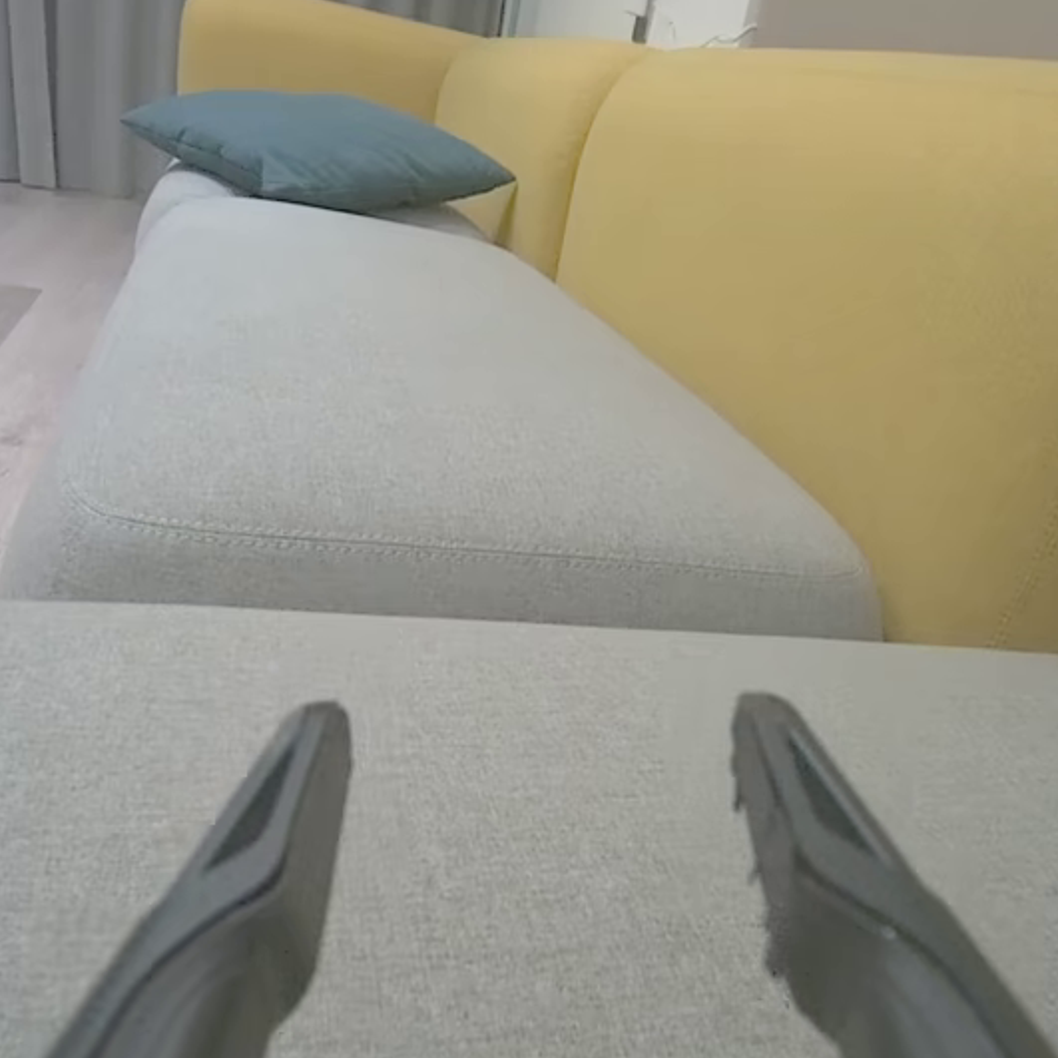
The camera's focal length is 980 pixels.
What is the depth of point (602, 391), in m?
0.809
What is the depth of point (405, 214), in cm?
162.5
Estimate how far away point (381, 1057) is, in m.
0.209
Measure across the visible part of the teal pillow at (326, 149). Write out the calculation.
Physical span ≈ 65.6 cm
Opposite edges: (124, 118), (512, 178)
Span in the image = sqrt((512 - 124)^2 + (178 - 118)^2) = 393 px
